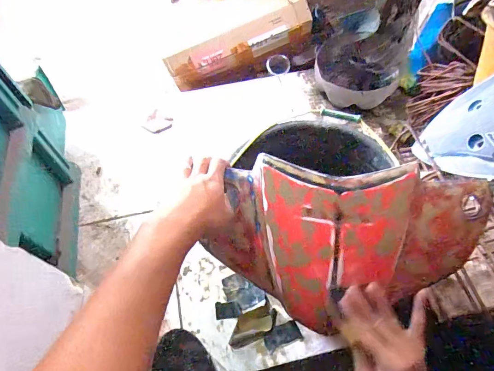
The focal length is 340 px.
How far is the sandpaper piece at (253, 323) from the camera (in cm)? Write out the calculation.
Edges: (228, 341), (276, 311)
True span ≈ 11.8 cm
Span in the image = √((276 − 228)² + (341 − 311)²) = 57 px
Depth = focal length × true span ÷ span in the image = 340 × 11.8 ÷ 57 = 70.4 cm
